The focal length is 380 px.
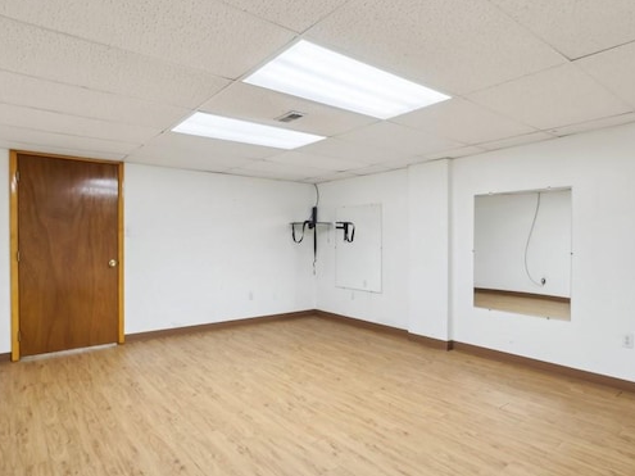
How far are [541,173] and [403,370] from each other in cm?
250

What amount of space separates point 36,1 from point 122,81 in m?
0.81

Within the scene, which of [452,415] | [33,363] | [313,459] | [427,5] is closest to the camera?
[427,5]

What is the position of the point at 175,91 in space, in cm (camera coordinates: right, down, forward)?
(-97, -99, 259)

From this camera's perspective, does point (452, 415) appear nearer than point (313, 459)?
No

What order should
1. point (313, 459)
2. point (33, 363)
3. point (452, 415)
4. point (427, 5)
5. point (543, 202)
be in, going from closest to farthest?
point (427, 5) < point (313, 459) < point (452, 415) < point (33, 363) < point (543, 202)

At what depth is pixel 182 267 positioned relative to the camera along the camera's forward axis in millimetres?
5422

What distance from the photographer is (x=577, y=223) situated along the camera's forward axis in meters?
3.69

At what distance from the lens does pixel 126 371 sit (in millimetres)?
3917

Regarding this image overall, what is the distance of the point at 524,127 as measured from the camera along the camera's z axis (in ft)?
11.4

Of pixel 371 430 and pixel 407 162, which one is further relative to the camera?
pixel 407 162

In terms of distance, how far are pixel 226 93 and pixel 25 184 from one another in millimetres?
3260

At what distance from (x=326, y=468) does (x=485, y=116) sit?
286 cm

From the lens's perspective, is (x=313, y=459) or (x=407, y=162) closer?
(x=313, y=459)

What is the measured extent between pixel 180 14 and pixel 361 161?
3385mm

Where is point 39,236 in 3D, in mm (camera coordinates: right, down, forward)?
(-3250, -13, 4411)

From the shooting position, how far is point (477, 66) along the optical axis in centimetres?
224

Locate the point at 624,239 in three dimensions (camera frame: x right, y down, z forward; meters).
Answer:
(2.73, 0.01, 3.40)

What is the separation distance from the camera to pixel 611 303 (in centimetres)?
347

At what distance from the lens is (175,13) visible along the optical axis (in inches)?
67.6

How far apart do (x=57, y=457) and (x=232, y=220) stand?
3957 millimetres

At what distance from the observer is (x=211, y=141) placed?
13.0 feet

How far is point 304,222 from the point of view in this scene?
6.48 m
